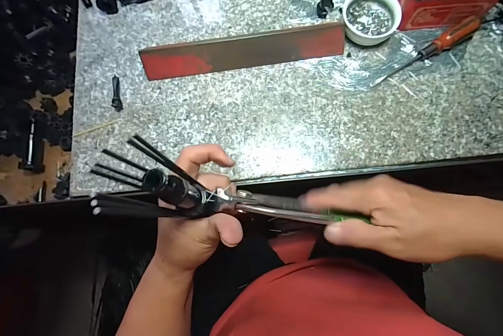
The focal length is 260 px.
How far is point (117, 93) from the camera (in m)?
0.335
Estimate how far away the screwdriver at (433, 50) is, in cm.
33.5
